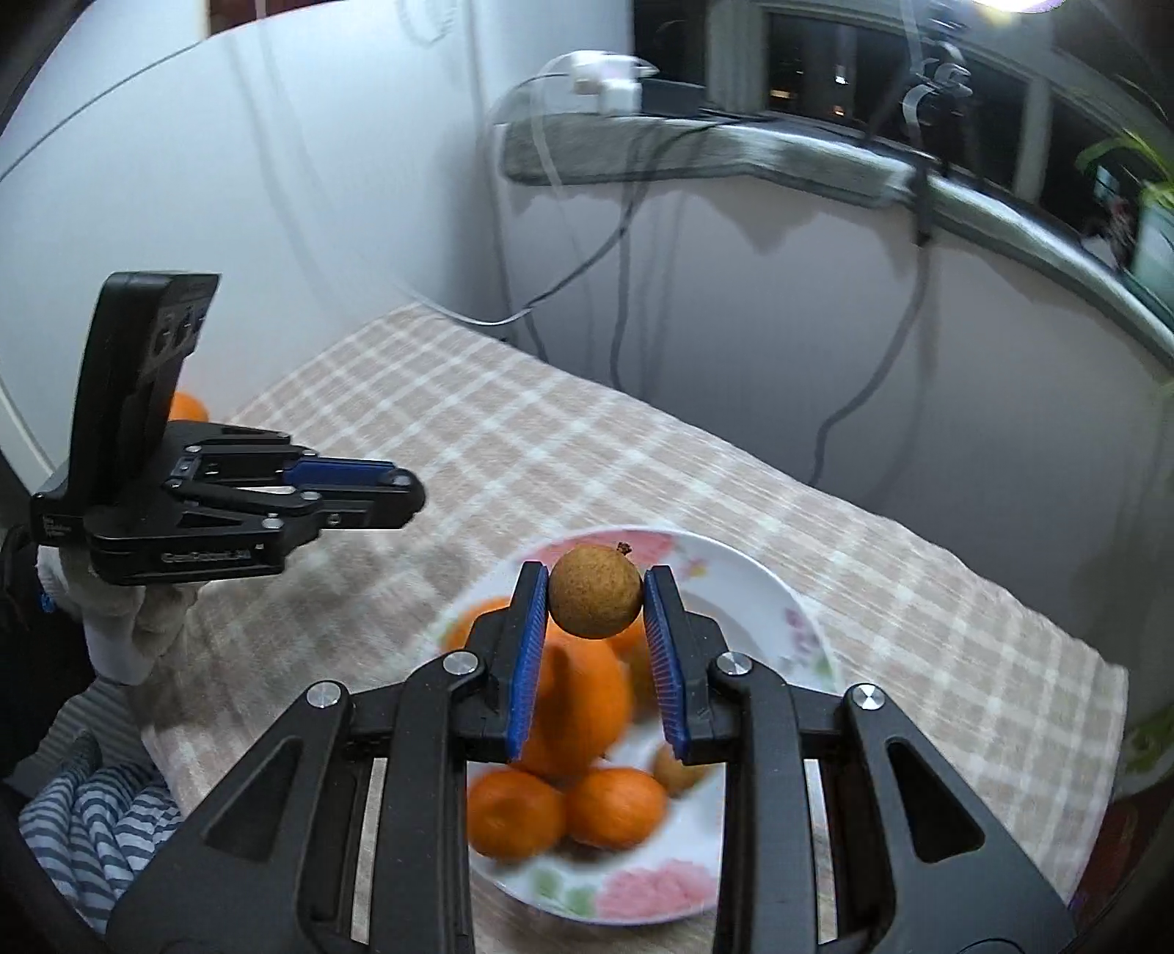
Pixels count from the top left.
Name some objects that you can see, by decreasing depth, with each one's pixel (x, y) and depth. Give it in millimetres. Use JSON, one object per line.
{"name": "orange fruit", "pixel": [632, 638], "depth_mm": 185}
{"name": "orange fruit", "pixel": [584, 704], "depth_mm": 135}
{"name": "orange fruit", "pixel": [611, 808], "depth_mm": 121}
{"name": "orange fruit", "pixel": [513, 814], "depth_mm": 113}

